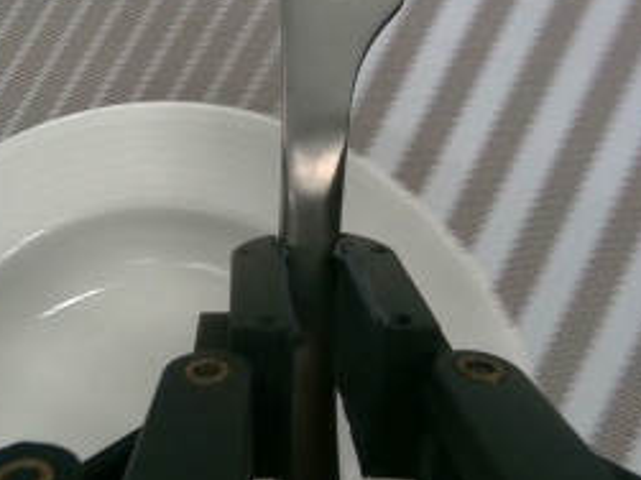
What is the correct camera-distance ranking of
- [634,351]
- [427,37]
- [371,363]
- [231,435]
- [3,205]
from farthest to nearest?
[427,37], [634,351], [3,205], [371,363], [231,435]

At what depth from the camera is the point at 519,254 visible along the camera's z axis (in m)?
0.189

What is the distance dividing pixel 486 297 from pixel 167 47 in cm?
14.4

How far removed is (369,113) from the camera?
0.199m

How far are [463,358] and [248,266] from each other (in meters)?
0.038

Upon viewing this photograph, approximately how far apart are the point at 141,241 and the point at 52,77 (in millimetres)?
84

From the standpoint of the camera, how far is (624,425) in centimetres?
17.9

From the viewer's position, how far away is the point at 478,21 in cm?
20.5

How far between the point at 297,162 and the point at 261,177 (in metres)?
0.063

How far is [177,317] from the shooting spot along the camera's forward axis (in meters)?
0.175

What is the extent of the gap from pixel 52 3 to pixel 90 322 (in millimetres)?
128

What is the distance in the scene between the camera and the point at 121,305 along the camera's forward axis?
17.5 centimetres

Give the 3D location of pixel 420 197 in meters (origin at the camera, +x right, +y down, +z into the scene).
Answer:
(0.033, -0.014, 0.193)

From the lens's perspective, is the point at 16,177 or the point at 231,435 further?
the point at 16,177

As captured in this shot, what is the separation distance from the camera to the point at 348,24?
0.096 metres

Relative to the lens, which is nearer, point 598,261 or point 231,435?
point 231,435

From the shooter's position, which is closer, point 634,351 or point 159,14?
point 634,351

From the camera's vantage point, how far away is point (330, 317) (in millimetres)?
101

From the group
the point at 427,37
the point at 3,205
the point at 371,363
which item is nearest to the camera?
the point at 371,363

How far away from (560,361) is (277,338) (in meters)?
0.137

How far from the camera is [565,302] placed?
18.6cm

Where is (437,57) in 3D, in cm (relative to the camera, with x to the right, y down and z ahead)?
(4.1, -6.4, 20.3)

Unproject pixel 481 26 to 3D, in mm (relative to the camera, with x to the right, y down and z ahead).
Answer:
(56, -75, 205)
